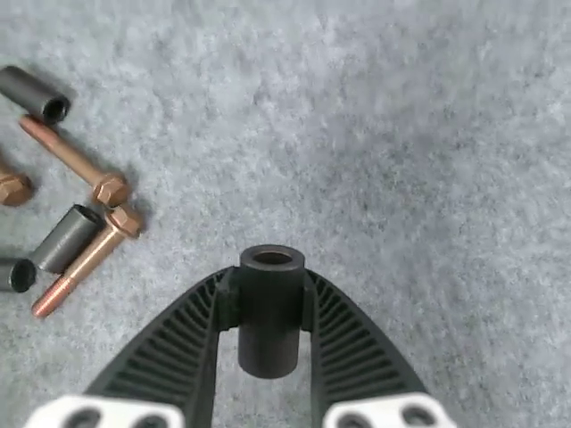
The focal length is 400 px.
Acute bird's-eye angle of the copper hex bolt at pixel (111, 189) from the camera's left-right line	41 deg
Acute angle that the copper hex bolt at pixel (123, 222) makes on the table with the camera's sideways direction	40 deg
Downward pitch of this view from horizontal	83 deg
